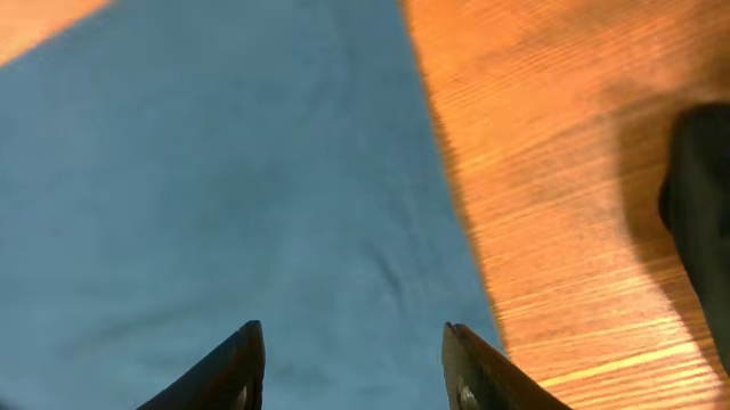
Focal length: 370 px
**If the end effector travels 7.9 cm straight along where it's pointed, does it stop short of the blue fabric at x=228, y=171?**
Yes.

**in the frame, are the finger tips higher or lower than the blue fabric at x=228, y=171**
The finger tips are lower in the frame.

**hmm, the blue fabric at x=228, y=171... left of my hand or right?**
Confirmed: left.

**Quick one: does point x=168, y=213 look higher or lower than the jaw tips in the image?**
Point x=168, y=213 is higher in the image.

